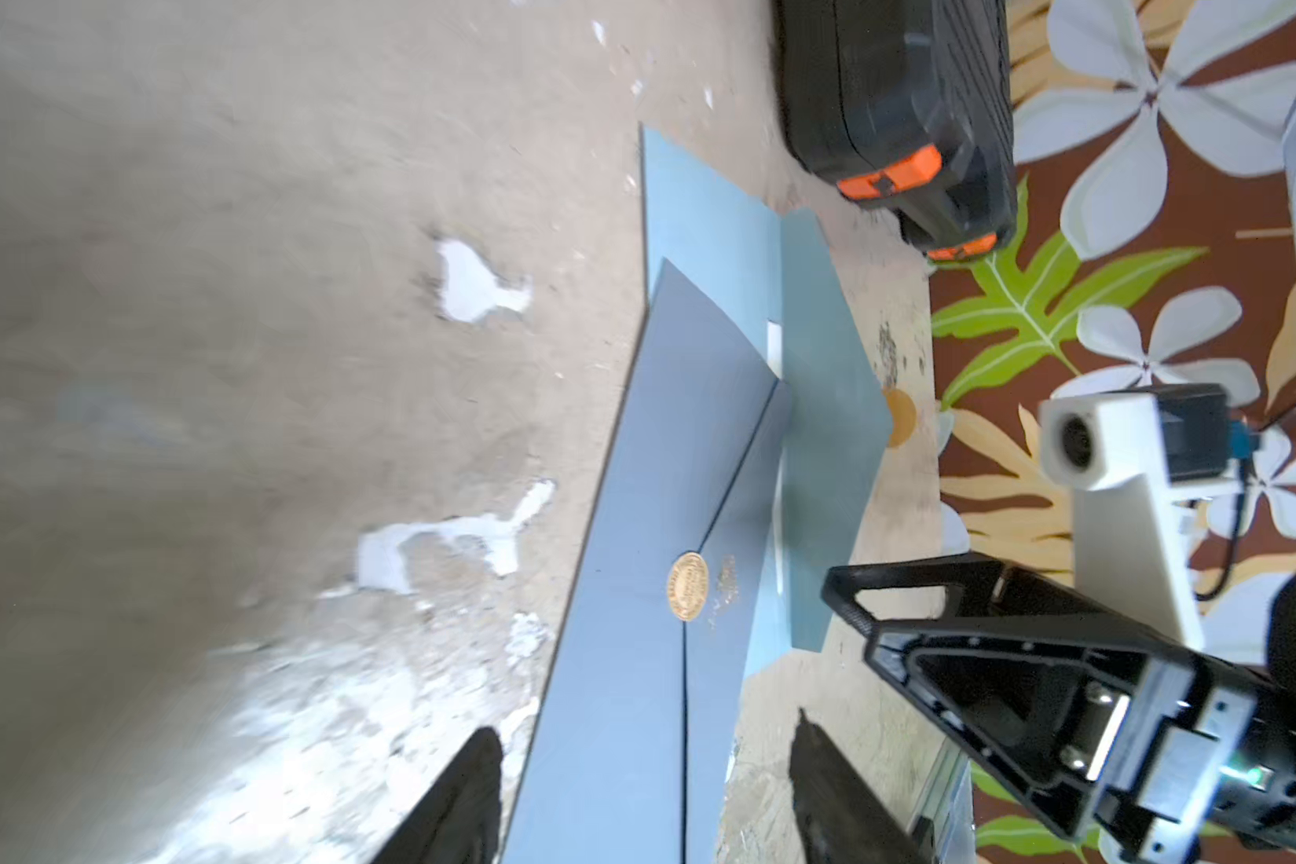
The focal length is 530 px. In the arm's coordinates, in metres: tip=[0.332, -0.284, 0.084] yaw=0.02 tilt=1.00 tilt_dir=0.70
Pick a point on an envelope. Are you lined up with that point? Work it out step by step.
Envelope: at (609, 850)
Spot straight below the gripper: (448, 677)
Error right in the image: about 0.064 m
Error up in the image: about -0.070 m
Image right, in the arm's axes = (cos(yaw), sin(yaw)) = (cos(0.02), sin(0.02)) = (1.000, 0.020)
Image up, in the arm's axes = (-sin(yaw), cos(yaw)) = (-0.020, 1.000)
Move = error right * image right + error up * image up = 0.064 * (1.000, 0.020) + (-0.070) * (-0.020, 1.000) = (0.065, -0.069) m
Target = tip + move = (0.332, -0.284) + (0.065, -0.069) = (0.397, -0.353) m
Length of the move = sqrt(0.065^2 + (-0.069)^2) = 0.095 m
Lined up (within 0.02 m)? 0.095 >= 0.02, so no
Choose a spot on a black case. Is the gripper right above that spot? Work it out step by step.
Black case: at (892, 64)
Spot straight below the gripper: (448, 677)
Error right in the image: about 0.182 m
Error up in the image: about 0.241 m
Image right, in the arm's axes = (cos(yaw), sin(yaw)) = (cos(0.02), sin(0.02)) = (1.000, 0.020)
Image up, in the arm's axes = (-sin(yaw), cos(yaw)) = (-0.020, 1.000)
Move = error right * image right + error up * image up = 0.182 * (1.000, 0.020) + 0.241 * (-0.020, 1.000) = (0.177, 0.245) m
Target = tip + move = (0.332, -0.284) + (0.177, 0.245) = (0.509, -0.039) m
Length of the move = sqrt(0.177^2 + 0.245^2) = 0.302 m
Lined up (within 0.02 m)? 0.302 >= 0.02, so no
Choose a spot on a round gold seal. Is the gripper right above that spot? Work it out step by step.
Round gold seal: at (688, 572)
Spot straight below the gripper: (448, 677)
Error right in the image: about 0.106 m
Error up in the image: about 0.017 m
Image right, in the arm's axes = (cos(yaw), sin(yaw)) = (cos(0.02), sin(0.02)) = (1.000, 0.020)
Image up, in the arm's axes = (-sin(yaw), cos(yaw)) = (-0.020, 1.000)
Move = error right * image right + error up * image up = 0.106 * (1.000, 0.020) + 0.017 * (-0.020, 1.000) = (0.106, 0.019) m
Target = tip + move = (0.332, -0.284) + (0.106, 0.019) = (0.438, -0.265) m
Length of the move = sqrt(0.106^2 + 0.019^2) = 0.108 m
Lined up (within 0.02 m)? 0.108 >= 0.02, so no
